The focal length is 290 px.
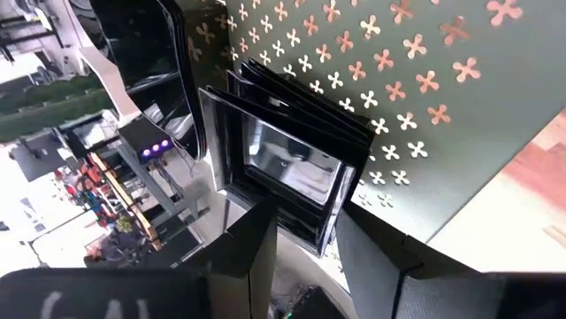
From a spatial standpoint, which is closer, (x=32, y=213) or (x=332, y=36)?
(x=332, y=36)

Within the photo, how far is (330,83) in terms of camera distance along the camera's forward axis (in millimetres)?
131

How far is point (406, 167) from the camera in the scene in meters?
0.122

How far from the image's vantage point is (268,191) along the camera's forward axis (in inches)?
6.01

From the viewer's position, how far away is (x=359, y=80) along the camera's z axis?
11.9 centimetres

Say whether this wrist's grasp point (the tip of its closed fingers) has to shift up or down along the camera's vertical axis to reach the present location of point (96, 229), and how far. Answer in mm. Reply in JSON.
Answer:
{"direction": "down", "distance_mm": 825}

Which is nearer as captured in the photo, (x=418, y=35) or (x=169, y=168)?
(x=418, y=35)

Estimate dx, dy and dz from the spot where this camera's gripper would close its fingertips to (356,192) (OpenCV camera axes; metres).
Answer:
(0.027, -0.003, 0.041)

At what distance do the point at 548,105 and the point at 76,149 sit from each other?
462.1 centimetres

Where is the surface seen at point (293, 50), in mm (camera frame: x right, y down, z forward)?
(4, -54, 137)

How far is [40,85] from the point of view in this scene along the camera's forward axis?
1.523ft

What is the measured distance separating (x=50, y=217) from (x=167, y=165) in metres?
1.445

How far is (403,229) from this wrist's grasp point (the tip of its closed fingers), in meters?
0.055

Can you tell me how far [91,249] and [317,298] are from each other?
2.806 m

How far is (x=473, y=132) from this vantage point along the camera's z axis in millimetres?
96

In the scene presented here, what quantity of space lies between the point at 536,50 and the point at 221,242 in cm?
9.5

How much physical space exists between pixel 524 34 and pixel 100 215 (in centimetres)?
427.2

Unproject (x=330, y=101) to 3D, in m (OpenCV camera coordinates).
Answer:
(0.021, -0.029, 0.136)

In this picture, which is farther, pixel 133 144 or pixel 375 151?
pixel 133 144

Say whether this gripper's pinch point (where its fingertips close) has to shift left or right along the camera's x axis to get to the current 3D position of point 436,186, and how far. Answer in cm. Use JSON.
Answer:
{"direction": "right", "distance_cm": 5.0}

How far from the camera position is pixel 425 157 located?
0.373 ft

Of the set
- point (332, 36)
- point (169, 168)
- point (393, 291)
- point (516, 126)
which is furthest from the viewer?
point (169, 168)

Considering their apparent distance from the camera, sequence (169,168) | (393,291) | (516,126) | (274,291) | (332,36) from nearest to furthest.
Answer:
1. (393,291)
2. (516,126)
3. (332,36)
4. (274,291)
5. (169,168)

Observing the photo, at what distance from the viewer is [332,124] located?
0.407 ft

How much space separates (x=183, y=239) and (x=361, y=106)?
4578mm

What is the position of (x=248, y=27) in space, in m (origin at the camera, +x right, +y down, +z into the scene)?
(-0.020, -0.072, 0.152)

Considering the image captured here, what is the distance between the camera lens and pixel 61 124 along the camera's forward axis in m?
0.488
